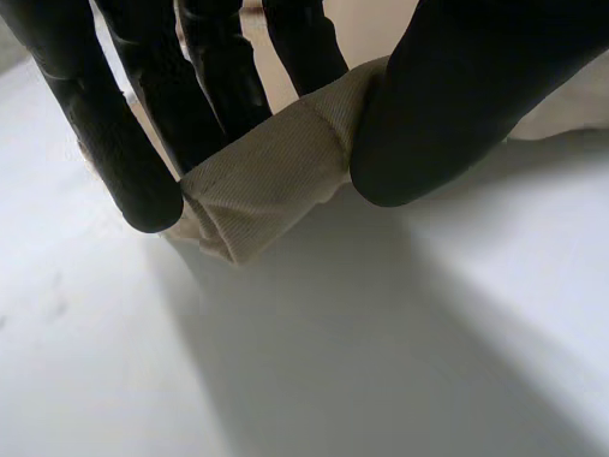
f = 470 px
farther of the spot at (548, 255) and the spot at (83, 279):
the spot at (83, 279)
the spot at (107, 218) depth from viewpoint:
10 in
the spot at (314, 267) camera range:
7 in
point-to-point distance the spot at (548, 255)–the spot at (328, 232):
3 in
depth at the spot at (99, 309):
8 in
direct distance the spot at (83, 279)–the spot at (99, 309):
1 in
